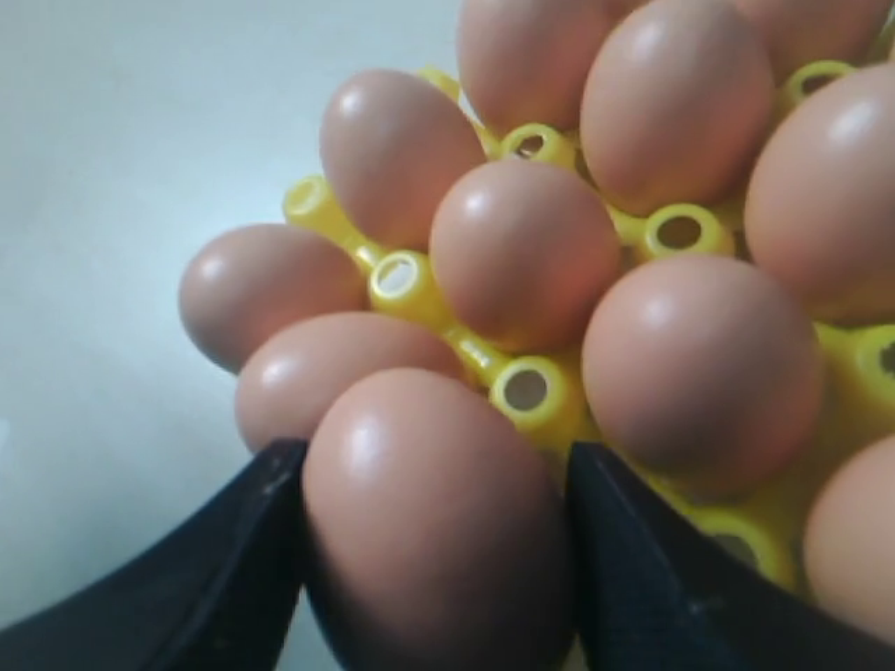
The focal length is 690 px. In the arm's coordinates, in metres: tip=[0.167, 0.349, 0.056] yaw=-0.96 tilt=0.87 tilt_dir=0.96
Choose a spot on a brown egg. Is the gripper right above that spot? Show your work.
Brown egg: pixel (435, 524)
Spot straight below the gripper: (442, 490)
Offset right in the picture ≈ 0.010 m
Offset up in the picture ≈ -0.010 m
Picture right, in the arm's axes = (cos(yaw), sin(yaw)) = (cos(-0.96), sin(-0.96)) = (0.574, -0.819)
Picture up, in the arm's axes = (-sin(yaw), cos(yaw)) = (0.819, 0.574)
Move = offset right · picture right + offset up · picture up = 0.010 · (0.574, -0.819) + (-0.010) · (0.819, 0.574) = (-0.002, -0.014) m
New position = tip + move = (0.167, 0.349) + (-0.002, -0.014) = (0.165, 0.335) m
Distance to move = √((-0.002)² + (-0.014)²) = 0.014 m
Lined up (within 0.02 m)? 0.014 < 0.02, so yes
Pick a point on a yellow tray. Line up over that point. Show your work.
Yellow tray: pixel (527, 390)
Spot straight below the gripper: (442, 490)
Offset right in the picture ≈ 0.011 m
Offset up in the picture ≈ 0.026 m
Picture right, in the arm's axes = (cos(yaw), sin(yaw)) = (cos(-0.96), sin(-0.96)) = (0.574, -0.819)
Picture up, in the arm's axes = (-sin(yaw), cos(yaw)) = (0.819, 0.574)
Move = offset right · picture right + offset up · picture up = 0.011 · (0.574, -0.819) + 0.026 · (0.819, 0.574) = (0.028, 0.006) m
New position = tip + move = (0.167, 0.349) + (0.028, 0.006) = (0.195, 0.355) m
Distance to move = √(0.028² + 0.006²) = 0.029 m
Already lined up (within 0.02 m)? 0.029 ≥ 0.02, so no
